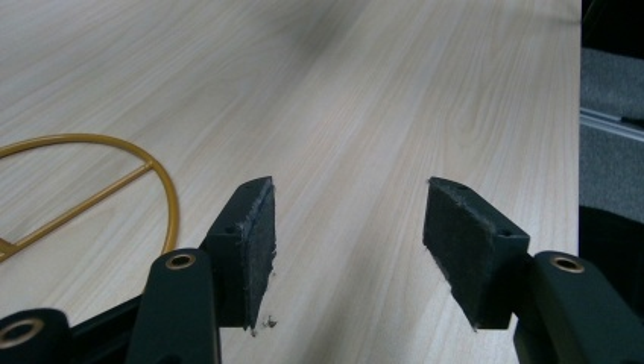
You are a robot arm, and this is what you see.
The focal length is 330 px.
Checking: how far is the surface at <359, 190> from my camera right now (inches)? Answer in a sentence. It's 7.6 inches away.
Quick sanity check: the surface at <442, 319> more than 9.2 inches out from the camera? no
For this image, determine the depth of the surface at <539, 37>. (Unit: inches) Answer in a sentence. Its depth is about 11.6 inches.
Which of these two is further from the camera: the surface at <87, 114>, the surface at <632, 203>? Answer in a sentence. The surface at <632, 203> is the farther one.
